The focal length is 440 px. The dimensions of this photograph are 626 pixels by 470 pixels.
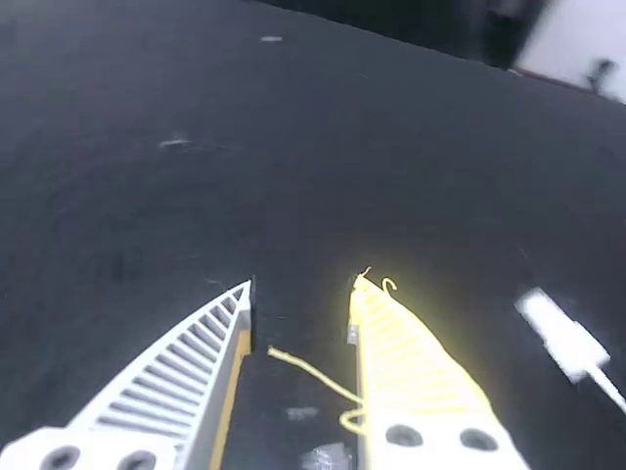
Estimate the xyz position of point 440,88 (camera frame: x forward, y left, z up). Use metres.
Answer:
(0.391, -0.122, 0.123)

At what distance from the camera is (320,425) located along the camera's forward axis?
0.208 meters

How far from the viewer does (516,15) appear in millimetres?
1632

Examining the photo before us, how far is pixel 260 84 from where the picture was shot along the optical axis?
363 mm

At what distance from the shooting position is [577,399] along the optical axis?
0.762 ft

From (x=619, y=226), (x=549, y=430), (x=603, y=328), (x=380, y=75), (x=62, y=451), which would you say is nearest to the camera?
(x=62, y=451)

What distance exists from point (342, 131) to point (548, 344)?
0.196 m

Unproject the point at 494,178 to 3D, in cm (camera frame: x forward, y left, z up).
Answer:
(32.6, -14.1, 3.7)

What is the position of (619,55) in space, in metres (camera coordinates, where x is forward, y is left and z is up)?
(1.493, -1.077, 0.586)

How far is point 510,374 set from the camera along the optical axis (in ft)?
0.772

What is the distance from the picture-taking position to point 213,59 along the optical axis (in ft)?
1.239

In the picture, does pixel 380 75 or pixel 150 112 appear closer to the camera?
pixel 150 112

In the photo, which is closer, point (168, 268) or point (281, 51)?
point (168, 268)

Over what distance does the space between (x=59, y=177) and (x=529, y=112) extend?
14.57 inches

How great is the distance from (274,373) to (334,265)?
0.238 feet

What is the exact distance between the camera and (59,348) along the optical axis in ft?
0.710

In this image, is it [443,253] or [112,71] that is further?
[112,71]

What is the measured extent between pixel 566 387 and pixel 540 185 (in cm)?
15.2

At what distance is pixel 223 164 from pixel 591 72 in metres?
1.745

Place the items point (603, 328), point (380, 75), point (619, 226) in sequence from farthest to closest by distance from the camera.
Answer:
point (380, 75) > point (619, 226) > point (603, 328)

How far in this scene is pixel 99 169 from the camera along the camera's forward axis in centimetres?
28.6

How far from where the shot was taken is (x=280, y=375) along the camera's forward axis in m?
0.219

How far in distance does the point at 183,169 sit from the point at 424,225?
16.4 centimetres
